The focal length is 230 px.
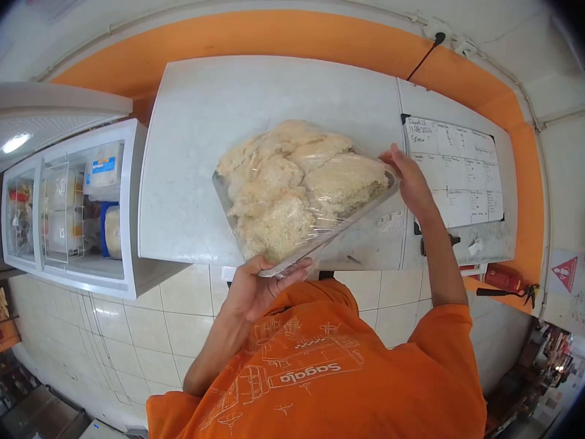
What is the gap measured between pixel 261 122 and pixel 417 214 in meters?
0.480

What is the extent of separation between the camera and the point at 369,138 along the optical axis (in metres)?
0.627

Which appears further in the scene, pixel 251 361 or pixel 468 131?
pixel 468 131

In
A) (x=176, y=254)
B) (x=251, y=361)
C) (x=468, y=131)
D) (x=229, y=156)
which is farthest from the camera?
(x=468, y=131)

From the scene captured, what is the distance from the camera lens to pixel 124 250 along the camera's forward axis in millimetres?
611

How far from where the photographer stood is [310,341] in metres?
0.323

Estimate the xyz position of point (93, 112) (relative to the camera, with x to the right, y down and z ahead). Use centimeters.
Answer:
(-60.5, -33.7, 42.1)

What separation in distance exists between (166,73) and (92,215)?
0.969 m

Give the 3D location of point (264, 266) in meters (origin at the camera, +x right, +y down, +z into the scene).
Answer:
(-0.039, 0.066, 0.312)

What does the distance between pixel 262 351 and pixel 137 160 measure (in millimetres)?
707

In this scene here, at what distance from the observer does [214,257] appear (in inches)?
23.26

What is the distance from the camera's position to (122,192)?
0.612 m

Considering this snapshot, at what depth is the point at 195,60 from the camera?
561 millimetres

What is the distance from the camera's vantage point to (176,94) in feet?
1.845

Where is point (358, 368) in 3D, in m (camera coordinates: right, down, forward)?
(0.086, 0.186, 0.228)

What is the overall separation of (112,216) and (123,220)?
0.416 meters

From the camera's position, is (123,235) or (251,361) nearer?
(251,361)

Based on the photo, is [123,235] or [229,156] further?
[123,235]

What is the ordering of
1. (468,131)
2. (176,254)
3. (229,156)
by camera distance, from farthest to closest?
1. (468,131)
2. (176,254)
3. (229,156)

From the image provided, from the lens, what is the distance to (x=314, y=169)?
1.259 feet

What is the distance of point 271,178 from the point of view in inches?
15.59

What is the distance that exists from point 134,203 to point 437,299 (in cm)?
87.4

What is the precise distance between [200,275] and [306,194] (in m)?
1.229
